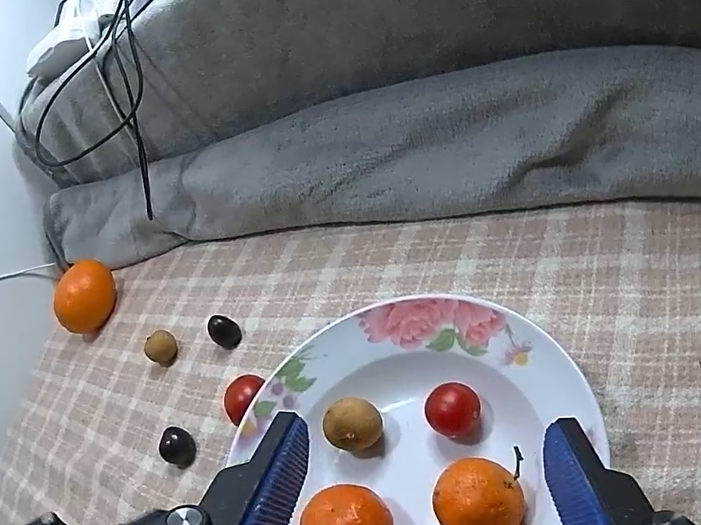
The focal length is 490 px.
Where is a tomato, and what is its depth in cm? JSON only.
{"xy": [451, 410], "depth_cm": 20.8}
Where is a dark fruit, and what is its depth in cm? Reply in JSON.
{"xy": [178, 449], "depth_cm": 27.0}
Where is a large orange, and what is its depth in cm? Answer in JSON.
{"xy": [85, 295], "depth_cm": 38.6}
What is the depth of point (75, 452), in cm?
32.3
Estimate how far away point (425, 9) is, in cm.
25.0
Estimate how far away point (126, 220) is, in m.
0.428
